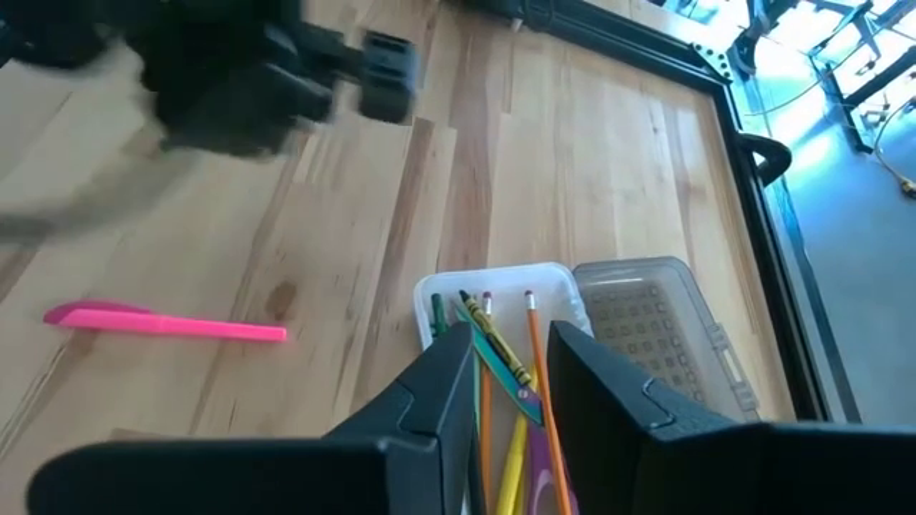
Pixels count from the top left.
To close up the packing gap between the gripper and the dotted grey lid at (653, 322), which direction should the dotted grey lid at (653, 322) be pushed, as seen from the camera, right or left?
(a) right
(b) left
b
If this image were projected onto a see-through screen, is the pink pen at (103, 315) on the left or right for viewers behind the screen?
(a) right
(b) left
a
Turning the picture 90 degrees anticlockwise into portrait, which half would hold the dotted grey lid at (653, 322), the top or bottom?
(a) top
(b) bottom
a
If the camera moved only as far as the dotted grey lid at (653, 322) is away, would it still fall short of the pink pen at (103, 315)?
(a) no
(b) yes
a
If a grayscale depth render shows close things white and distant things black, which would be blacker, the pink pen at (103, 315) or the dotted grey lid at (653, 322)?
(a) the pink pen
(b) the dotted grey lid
b
